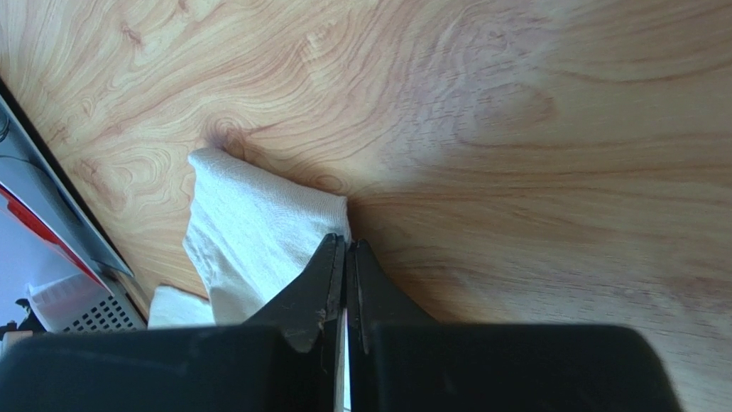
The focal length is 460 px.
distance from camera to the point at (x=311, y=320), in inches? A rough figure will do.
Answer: 3 in
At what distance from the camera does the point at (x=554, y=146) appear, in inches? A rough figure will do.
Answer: 4 in
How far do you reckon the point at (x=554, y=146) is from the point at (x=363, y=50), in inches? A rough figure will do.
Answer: 2 in
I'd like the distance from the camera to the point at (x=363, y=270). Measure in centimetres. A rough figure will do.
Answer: 11 cm
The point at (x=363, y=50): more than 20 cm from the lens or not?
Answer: no
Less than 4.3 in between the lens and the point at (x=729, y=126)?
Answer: yes
